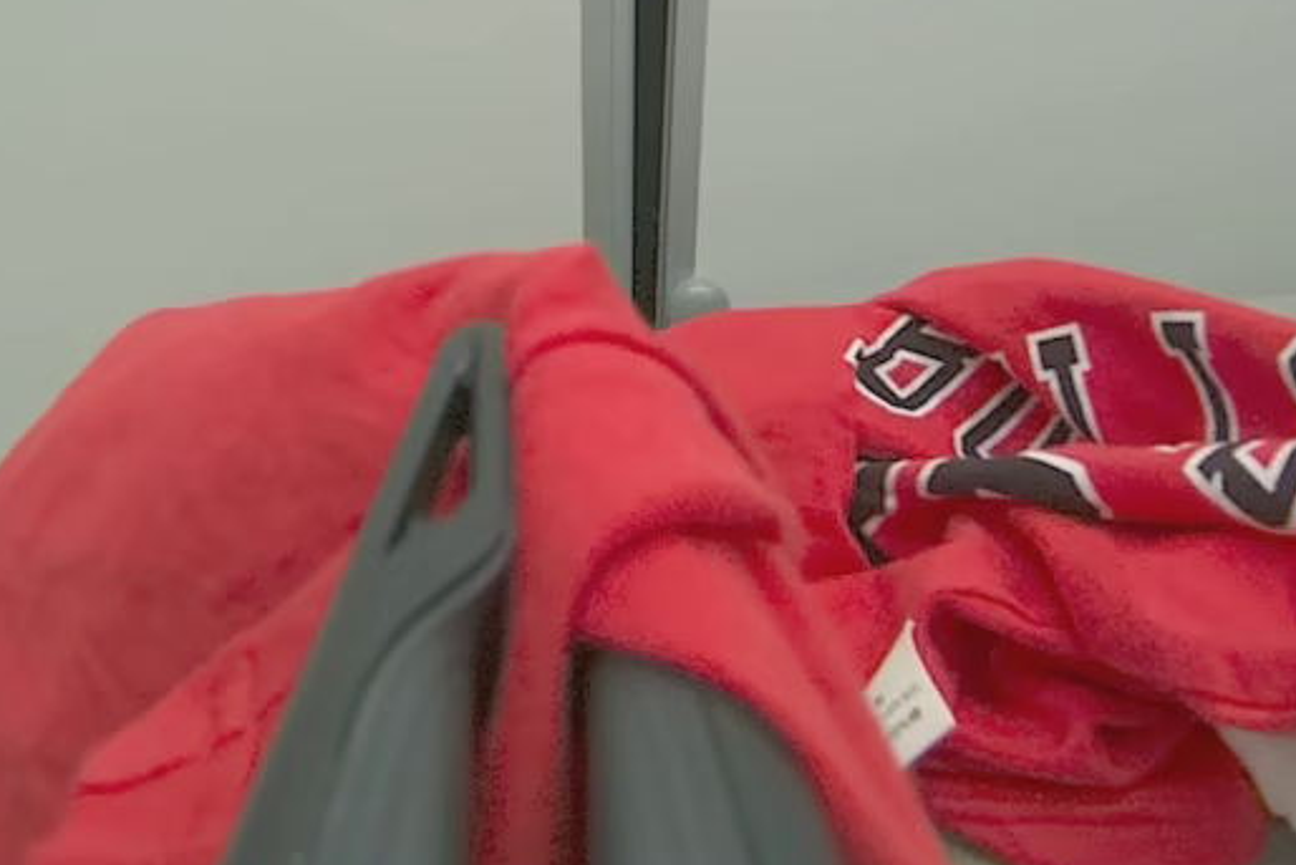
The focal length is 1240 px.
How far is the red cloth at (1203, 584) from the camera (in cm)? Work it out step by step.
Physical size: about 12.1 cm
Edges: (1142, 281), (1257, 852)
Size in pixels = sqrt((1257 - 1142)^2 + (852 - 281)^2) = 582 px
Distance from the camera = focal length * physical size / size in pixels = 1240 * 12.1 / 582 = 25.8 cm
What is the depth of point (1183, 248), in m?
0.808
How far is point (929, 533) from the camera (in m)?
0.291
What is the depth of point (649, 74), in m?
0.732
